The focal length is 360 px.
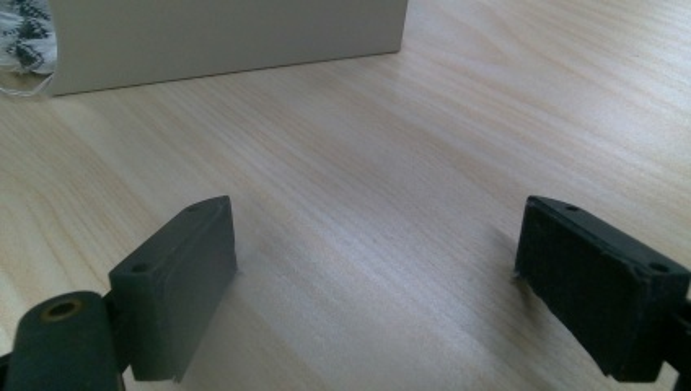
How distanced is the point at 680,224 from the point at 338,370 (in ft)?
0.395

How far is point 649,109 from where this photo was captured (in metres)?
0.141

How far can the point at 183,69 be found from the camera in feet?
0.467

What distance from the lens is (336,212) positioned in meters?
0.117

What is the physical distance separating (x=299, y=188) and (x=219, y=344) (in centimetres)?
5.3

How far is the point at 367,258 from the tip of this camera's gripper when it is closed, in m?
0.013

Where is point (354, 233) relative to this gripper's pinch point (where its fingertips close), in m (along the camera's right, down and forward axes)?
(-0.006, 0.006, 0.001)

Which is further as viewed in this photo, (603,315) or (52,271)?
(52,271)

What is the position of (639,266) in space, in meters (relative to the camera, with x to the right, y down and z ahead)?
(0.051, 0.012, 0.061)

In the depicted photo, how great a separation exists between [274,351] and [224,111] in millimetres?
91

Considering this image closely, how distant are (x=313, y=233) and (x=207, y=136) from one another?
57 mm

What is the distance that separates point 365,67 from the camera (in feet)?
0.496

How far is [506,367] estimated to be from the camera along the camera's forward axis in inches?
3.72

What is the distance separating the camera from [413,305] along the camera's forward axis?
102 millimetres

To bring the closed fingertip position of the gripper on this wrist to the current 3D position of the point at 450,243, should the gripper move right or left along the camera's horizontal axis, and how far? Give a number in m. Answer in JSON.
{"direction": "right", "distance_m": 0.025}

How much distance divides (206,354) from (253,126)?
0.080 meters

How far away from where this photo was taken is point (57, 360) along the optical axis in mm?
45

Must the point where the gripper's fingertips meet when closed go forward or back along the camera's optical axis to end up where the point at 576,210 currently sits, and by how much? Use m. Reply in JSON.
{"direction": "back", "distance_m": 0.030}

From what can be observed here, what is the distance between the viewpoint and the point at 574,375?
0.094 metres

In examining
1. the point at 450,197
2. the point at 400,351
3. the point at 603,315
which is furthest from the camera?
the point at 450,197

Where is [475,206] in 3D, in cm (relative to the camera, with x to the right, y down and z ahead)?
(4.4, 0.4, 11.9)

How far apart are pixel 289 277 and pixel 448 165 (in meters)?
0.068

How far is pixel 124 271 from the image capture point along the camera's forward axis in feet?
0.189

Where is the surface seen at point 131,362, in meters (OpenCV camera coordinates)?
(-0.037, 0.029, 0.060)

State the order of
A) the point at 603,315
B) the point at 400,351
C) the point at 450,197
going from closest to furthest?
the point at 603,315 < the point at 400,351 < the point at 450,197

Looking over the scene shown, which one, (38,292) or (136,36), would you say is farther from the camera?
(136,36)

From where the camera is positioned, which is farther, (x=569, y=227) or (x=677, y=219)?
(x=677, y=219)
